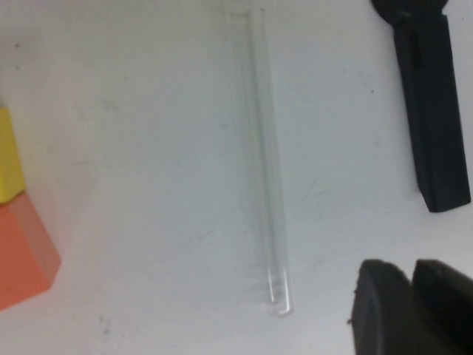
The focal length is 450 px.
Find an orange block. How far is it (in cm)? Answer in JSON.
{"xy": [30, 260], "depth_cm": 17.4}
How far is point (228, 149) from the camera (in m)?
0.21
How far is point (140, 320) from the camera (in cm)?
21.1
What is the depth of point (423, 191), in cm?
23.4
